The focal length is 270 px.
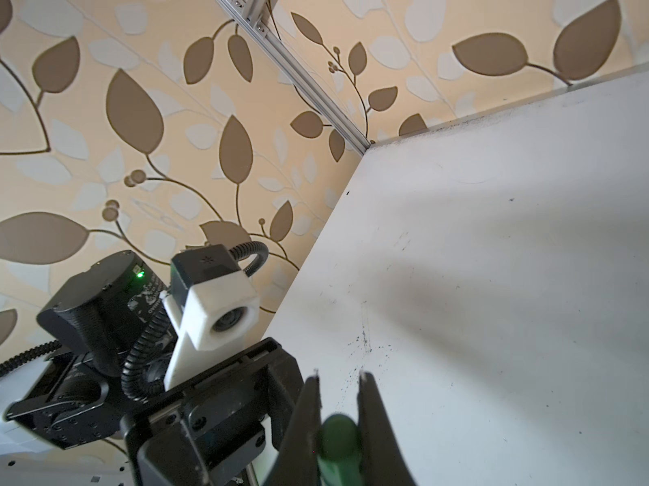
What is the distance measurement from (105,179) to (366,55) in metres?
0.591

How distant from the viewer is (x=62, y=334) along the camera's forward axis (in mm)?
206

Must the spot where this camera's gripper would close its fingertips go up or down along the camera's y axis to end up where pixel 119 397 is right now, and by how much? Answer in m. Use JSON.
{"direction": "down", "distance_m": 0.063}

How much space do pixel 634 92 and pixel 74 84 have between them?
89.1 cm

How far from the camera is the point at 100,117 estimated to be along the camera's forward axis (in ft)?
1.847

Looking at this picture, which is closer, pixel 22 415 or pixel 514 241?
pixel 22 415

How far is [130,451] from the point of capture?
15.2 centimetres

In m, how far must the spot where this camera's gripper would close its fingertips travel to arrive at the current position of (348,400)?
0.347

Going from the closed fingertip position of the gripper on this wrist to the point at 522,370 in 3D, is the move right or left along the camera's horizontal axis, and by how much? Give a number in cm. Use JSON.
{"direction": "right", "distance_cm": 19.0}

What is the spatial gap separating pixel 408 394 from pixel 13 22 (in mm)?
855

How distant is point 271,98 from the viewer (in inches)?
28.15

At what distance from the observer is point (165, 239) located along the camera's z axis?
2.098 feet

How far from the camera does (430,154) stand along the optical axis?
547 millimetres

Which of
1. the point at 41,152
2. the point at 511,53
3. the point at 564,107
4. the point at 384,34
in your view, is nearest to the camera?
the point at 564,107

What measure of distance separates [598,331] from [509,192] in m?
0.195

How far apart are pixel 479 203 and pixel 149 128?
2.186 ft

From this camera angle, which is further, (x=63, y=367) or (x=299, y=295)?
(x=299, y=295)

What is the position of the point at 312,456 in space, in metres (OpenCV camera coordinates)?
(-0.002, 0.045, 0.063)

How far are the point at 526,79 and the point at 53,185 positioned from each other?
86.7cm

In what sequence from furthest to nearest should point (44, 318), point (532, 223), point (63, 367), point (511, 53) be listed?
point (511, 53) > point (532, 223) > point (63, 367) > point (44, 318)

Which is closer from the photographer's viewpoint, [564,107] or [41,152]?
[564,107]

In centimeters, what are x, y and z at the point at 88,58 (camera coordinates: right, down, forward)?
(-45.8, -33.6, 54.5)

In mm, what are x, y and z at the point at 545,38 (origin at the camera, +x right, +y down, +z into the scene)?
(313, -272, 364)

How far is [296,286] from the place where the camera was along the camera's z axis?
68.7 cm

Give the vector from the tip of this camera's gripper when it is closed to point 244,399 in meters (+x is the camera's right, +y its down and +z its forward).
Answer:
(-0.056, 0.049, 0.090)

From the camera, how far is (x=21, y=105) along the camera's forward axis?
0.513 meters

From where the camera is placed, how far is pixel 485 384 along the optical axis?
278mm
